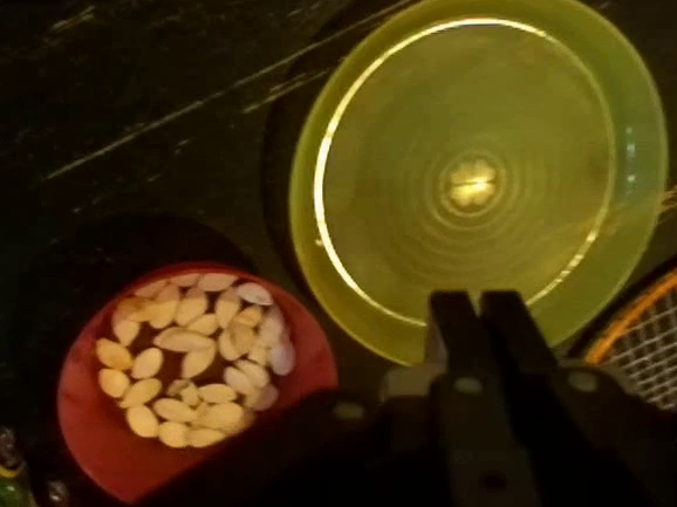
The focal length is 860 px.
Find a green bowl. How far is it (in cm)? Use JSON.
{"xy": [483, 158], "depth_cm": 41.0}
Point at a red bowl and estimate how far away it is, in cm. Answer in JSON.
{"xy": [128, 463], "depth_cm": 38.7}
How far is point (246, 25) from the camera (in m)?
0.368
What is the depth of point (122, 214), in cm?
38.2
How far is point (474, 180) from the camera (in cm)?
41.3
